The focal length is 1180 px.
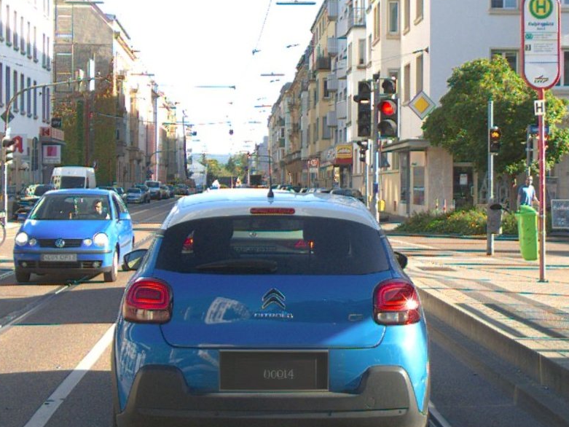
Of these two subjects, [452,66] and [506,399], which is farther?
[452,66]

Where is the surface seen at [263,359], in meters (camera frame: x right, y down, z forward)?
(-0.11, 0.69, 5.84)

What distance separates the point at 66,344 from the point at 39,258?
7.39m

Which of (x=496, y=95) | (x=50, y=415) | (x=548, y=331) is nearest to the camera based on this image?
(x=50, y=415)

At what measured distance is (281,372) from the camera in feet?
19.1

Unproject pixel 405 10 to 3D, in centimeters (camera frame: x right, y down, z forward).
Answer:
(580, -931, 5643)

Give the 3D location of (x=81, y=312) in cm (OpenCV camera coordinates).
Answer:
(-246, 115, 1428)

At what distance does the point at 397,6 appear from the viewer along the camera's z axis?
57.8 meters

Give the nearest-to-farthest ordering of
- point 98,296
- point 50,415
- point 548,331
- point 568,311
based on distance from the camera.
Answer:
point 50,415 < point 548,331 < point 568,311 < point 98,296

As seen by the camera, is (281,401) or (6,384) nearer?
(281,401)

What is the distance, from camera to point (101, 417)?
308 inches

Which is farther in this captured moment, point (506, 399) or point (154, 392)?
point (506, 399)

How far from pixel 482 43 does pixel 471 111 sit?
10.7 meters

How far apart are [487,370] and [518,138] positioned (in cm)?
3095

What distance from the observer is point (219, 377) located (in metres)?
5.82

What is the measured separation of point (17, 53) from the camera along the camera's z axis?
208 feet

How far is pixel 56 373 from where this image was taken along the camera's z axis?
9.67m

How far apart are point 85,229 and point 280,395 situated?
13.4 m

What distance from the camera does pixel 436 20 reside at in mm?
49261

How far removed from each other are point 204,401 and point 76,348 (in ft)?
18.0

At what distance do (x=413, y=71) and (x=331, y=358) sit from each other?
48.9 meters

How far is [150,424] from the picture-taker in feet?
19.2

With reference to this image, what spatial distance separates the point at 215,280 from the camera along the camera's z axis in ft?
19.5
